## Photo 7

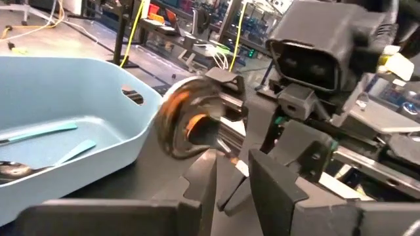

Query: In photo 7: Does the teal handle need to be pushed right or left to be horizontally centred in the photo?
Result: Right
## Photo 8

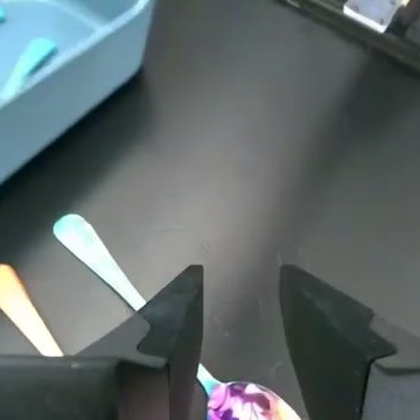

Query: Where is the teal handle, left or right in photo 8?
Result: Left
